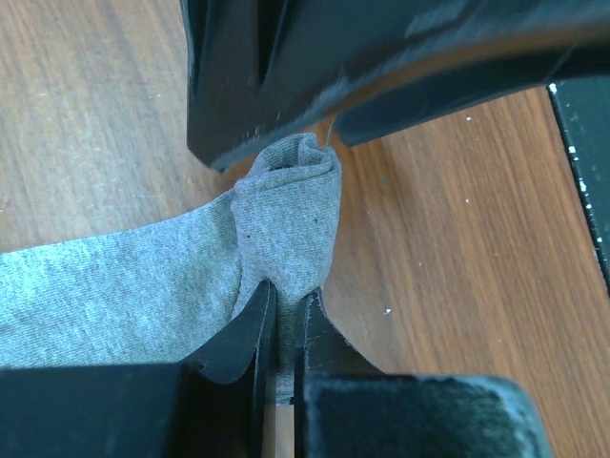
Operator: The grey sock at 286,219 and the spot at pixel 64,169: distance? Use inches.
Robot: The distance is about 3.6 inches.
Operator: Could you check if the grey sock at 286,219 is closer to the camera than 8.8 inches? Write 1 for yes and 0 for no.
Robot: 1
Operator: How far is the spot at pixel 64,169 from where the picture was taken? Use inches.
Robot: Its depth is about 5.7 inches.
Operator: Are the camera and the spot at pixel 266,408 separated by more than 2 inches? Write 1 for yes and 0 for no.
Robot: 1
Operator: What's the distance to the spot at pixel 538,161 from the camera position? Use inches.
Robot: 9.0 inches, roughly.
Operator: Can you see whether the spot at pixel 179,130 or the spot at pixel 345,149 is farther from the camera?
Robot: I think the spot at pixel 345,149.
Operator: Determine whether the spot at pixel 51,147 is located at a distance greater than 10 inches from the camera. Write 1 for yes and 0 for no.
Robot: 0
